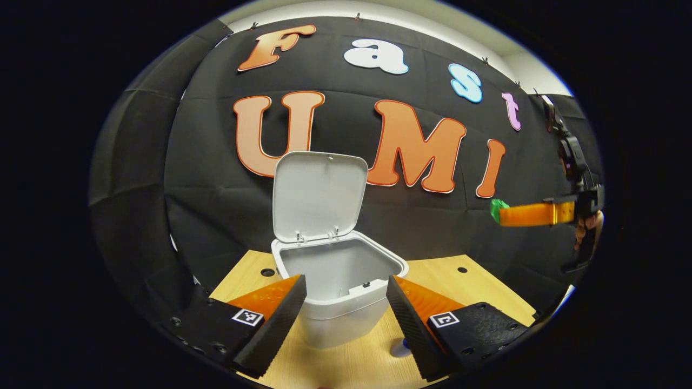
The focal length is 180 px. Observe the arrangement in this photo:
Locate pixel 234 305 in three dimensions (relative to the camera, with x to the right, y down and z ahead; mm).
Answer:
(-69, 75, 72)

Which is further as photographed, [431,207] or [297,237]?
[431,207]

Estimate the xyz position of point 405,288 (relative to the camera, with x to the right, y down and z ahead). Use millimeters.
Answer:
(46, 78, 113)

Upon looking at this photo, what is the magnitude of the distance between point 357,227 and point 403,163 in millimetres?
321

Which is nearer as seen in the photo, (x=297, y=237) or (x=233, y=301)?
(x=233, y=301)

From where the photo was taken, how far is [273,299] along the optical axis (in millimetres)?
93

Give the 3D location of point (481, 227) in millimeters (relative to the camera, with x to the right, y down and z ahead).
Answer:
(747, 167, 731)

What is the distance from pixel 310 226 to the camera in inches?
15.14

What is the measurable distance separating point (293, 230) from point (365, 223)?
35.1cm

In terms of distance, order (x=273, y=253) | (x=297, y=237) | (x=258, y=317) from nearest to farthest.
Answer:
(x=258, y=317) → (x=273, y=253) → (x=297, y=237)

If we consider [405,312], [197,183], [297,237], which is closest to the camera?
[405,312]

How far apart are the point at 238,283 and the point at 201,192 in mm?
430

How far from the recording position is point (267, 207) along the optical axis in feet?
2.012

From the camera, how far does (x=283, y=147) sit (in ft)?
1.701

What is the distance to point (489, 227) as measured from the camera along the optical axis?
73.9 cm

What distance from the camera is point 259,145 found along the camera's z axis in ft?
1.672

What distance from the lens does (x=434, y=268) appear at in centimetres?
69.8

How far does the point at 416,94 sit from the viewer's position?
1.580 feet

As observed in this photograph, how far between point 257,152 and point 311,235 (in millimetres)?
376

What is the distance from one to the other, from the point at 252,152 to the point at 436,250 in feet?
3.104

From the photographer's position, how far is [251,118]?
0.466 meters

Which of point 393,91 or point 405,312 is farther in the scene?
point 393,91

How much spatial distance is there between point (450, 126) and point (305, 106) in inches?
20.73
